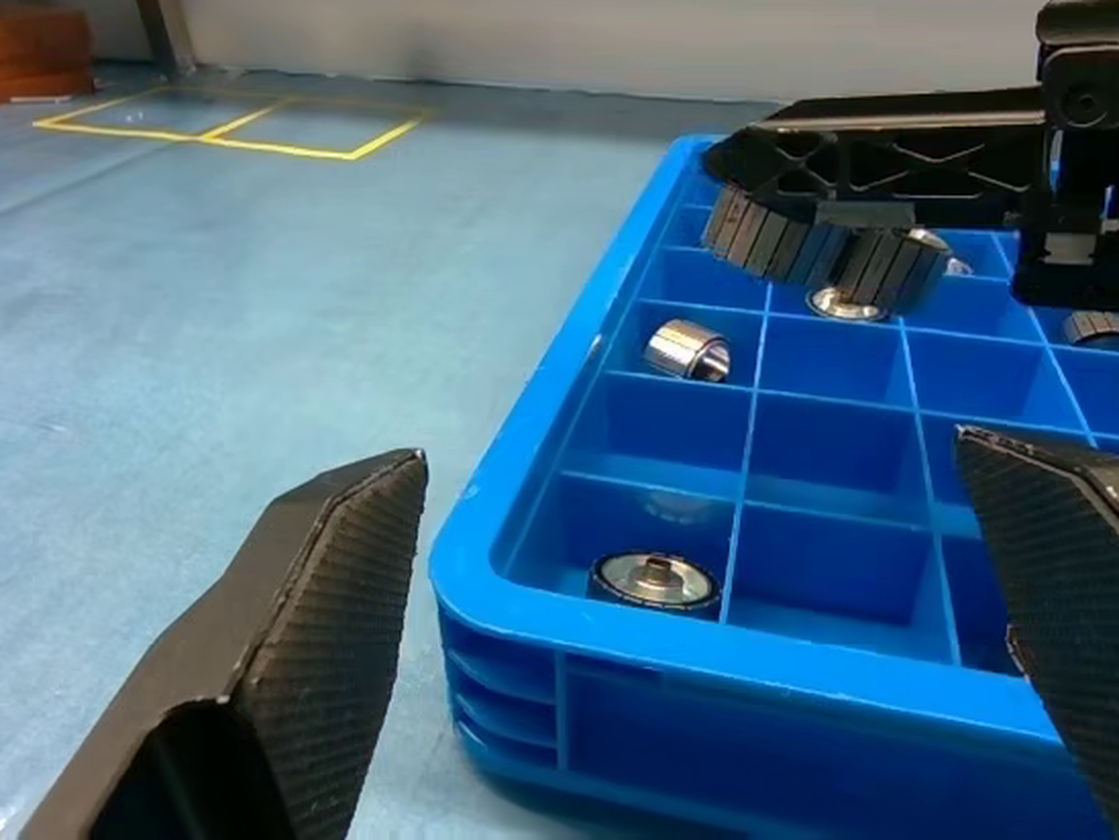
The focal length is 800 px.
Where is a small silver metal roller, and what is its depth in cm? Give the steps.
Position in the image: (681, 349)
Edge pixels: (649, 342), (727, 357)
Apparent span = sqrt((727 - 649)**2 + (357 - 342)**2) = 79 px
True span ~ 3.1 cm
Depth = focal length * true span / apparent span = 800 * 3.1 / 79 = 31.4 cm
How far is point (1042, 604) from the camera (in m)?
0.084
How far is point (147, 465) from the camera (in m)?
0.317
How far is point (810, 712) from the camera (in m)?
0.148
